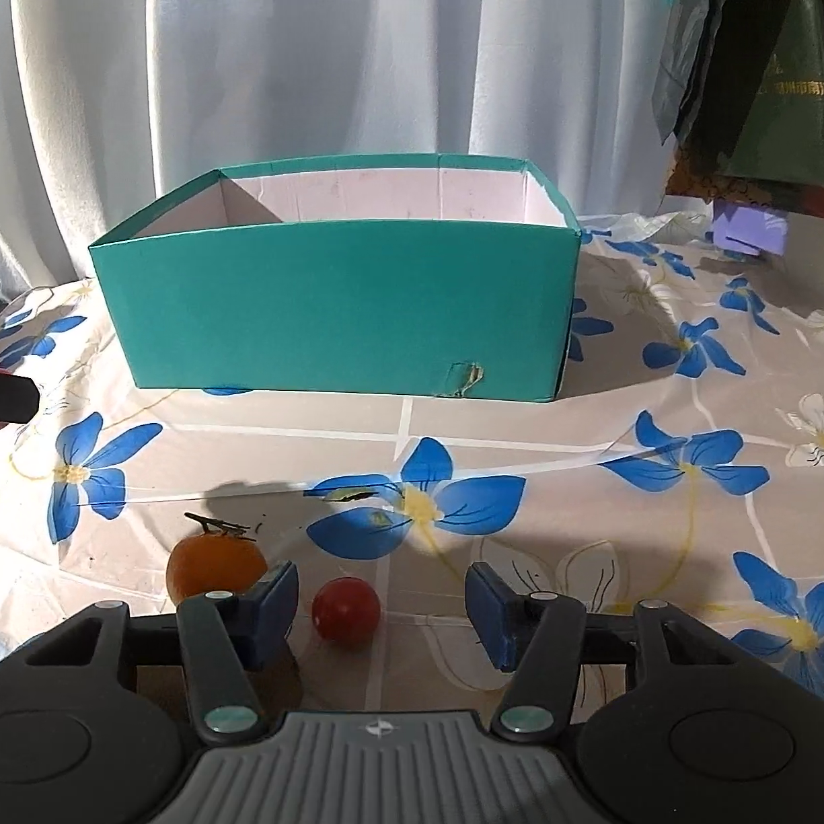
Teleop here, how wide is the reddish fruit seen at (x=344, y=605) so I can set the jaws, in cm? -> 2.6 cm
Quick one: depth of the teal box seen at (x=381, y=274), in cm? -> 24.6 cm
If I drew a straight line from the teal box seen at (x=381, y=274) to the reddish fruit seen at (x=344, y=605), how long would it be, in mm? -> 162 mm
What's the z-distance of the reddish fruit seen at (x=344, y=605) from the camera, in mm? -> 179 mm
